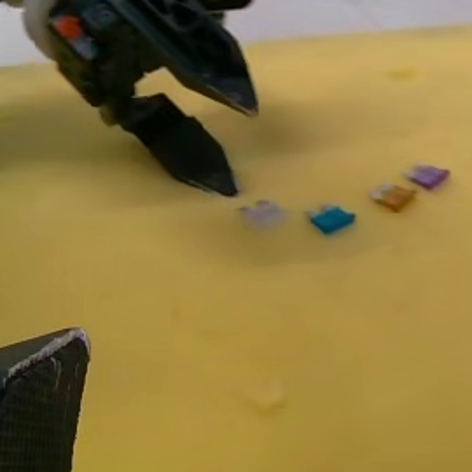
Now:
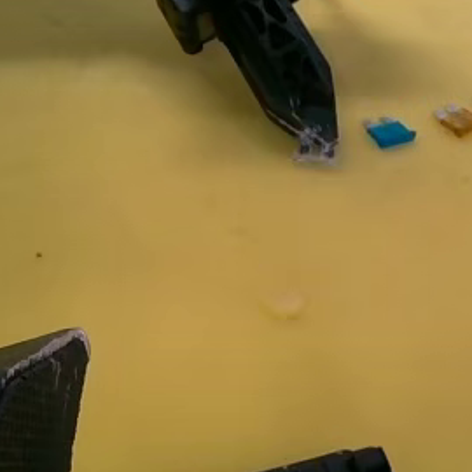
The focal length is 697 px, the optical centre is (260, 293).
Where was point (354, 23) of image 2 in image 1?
[279, 124]
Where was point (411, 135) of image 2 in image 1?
[351, 217]
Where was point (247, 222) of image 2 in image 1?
[213, 326]
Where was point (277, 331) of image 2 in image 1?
[259, 425]
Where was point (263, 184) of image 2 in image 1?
[221, 287]
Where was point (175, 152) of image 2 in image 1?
[134, 271]
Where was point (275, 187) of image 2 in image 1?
[234, 288]
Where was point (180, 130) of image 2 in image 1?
[135, 249]
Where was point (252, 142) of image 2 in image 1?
[205, 249]
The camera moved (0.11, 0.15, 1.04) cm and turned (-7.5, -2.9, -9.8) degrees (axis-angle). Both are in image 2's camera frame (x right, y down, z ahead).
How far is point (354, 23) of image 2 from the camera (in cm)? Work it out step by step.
Match in image 1: (279, 124)
Lens distortion: small
Corrected for the turn = (279, 124) rotated by (7.5, 2.9, 9.8) degrees = (354, 32)
Disparity in y = 32 - 23 = 9 px, too small to triangulate
Estimated depth ≈ 36.0 cm
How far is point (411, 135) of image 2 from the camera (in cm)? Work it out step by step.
Match in image 1: (351, 217)
Lens distortion: small
Corrected for the turn = (351, 217) rotated by (7.5, 2.9, 9.8) degrees = (409, 143)
Disparity in y = 143 - 135 = 8 px, too small to triangulate
Estimated depth ≈ 30.1 cm
